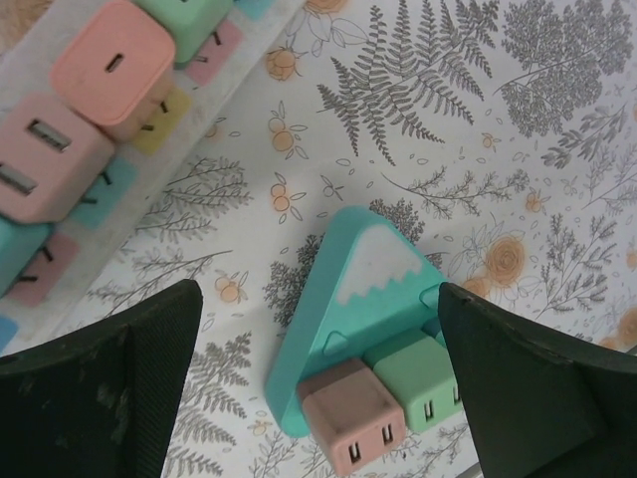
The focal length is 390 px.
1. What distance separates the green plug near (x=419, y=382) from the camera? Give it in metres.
It's roughly 0.193 m from the lens.
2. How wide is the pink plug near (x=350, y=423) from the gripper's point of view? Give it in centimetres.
Just about 4.2 cm.
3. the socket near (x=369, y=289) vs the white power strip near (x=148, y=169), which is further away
I'd go with the socket.
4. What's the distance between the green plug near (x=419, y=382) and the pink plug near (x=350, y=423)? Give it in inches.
Somewhere around 1.6 in.
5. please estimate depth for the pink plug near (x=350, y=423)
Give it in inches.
Approximately 7.0 in.
